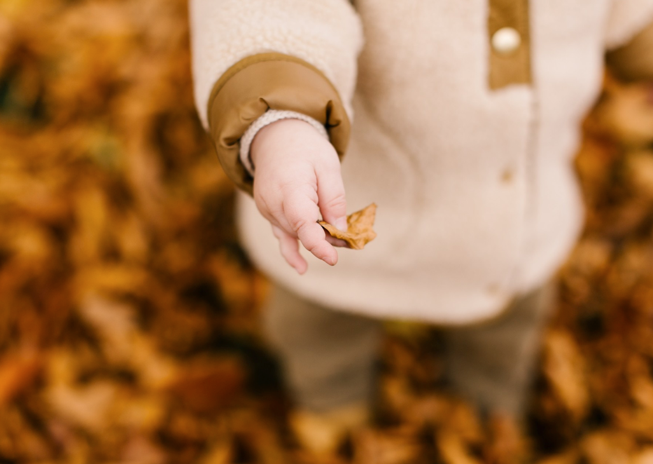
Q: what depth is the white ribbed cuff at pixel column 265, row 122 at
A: The depth is 46.6 centimetres.
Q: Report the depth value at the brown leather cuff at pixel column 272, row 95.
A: It's 46.2 centimetres away.
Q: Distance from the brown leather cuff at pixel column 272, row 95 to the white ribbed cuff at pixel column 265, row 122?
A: My estimate is 1.9 centimetres.
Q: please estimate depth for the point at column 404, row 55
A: 57.3 centimetres.
